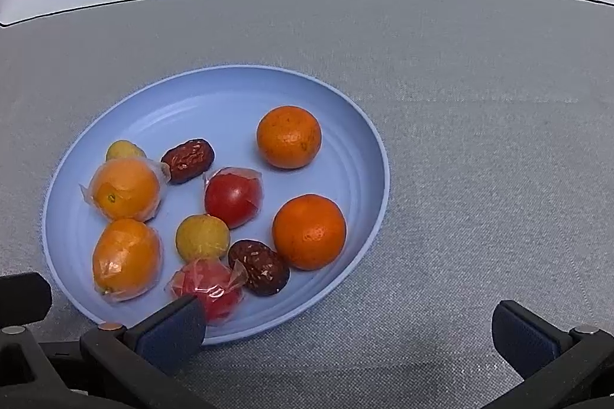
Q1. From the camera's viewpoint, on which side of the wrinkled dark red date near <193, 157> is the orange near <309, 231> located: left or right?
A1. right

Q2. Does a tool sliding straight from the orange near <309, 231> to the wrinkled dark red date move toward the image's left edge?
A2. yes

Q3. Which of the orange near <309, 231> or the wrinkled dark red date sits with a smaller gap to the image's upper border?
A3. the wrinkled dark red date

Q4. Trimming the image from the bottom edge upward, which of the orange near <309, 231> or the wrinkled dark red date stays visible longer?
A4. the wrinkled dark red date

